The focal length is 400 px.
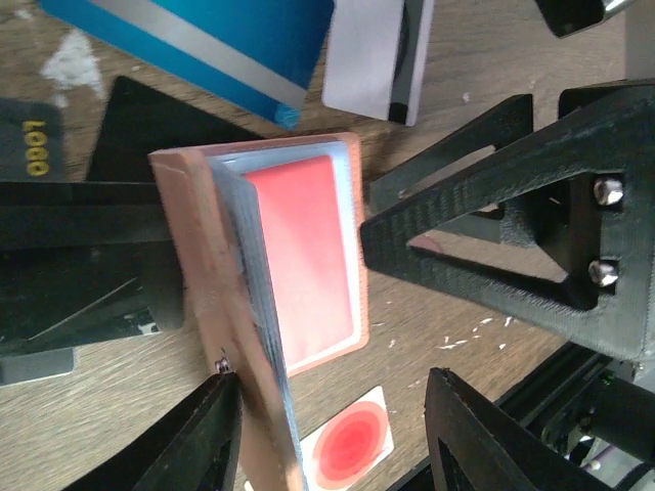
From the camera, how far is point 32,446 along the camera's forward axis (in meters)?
0.132

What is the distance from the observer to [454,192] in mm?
106

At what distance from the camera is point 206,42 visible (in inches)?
5.21

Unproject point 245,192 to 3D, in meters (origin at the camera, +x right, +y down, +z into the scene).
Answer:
(-0.018, -0.012, 0.084)

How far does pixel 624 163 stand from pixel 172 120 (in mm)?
129

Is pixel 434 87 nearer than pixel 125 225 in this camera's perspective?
No

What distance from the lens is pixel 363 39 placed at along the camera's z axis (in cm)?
16.7

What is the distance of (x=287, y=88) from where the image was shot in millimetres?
153

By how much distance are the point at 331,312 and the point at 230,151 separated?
81mm

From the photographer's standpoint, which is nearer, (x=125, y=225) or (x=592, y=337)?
(x=592, y=337)

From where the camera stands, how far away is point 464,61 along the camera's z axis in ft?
0.671

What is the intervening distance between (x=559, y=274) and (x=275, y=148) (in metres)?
0.273

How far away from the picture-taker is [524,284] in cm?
11.2

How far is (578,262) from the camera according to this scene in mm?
108

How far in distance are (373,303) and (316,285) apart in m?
0.048

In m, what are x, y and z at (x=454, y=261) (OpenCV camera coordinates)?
(0.036, 0.004, 0.117)

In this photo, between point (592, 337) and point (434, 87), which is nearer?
point (592, 337)

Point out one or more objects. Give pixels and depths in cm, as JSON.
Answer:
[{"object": "red card", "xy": [307, 256], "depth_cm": 16.3}]
